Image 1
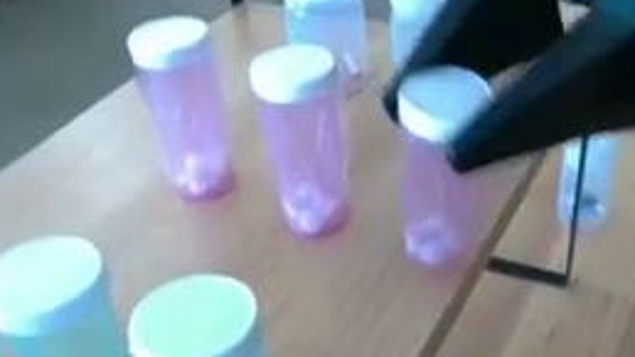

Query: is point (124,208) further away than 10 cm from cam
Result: Yes
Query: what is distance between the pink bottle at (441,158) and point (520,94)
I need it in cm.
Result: About 3 cm
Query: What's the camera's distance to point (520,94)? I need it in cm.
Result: About 21 cm
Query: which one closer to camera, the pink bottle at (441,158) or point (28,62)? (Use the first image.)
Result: The pink bottle at (441,158)
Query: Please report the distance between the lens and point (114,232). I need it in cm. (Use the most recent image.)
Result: About 30 cm
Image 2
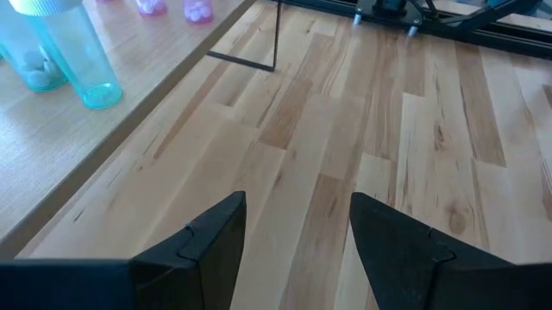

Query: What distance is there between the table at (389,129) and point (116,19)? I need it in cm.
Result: About 32 cm
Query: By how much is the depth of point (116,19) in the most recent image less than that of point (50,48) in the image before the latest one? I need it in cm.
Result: 254 cm
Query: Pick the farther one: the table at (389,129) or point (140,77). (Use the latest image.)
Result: The table at (389,129)
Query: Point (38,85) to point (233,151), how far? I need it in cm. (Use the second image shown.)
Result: About 19 cm
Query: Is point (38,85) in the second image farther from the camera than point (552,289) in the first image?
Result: No
